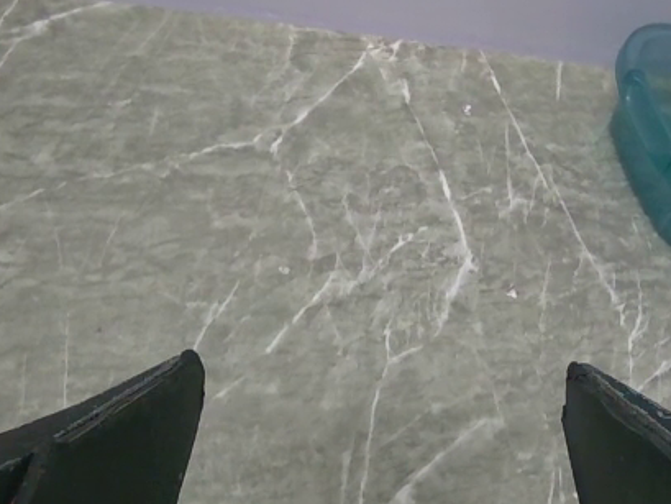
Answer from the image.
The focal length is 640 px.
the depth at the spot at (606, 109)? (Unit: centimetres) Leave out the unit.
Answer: 64.6
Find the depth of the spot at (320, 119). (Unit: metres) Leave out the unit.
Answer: 0.562
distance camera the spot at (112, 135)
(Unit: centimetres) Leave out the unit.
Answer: 51.3
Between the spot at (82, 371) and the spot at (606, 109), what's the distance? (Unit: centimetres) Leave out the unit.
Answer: 54.3
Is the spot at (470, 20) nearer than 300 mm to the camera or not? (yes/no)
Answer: no
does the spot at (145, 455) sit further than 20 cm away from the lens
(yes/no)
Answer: no
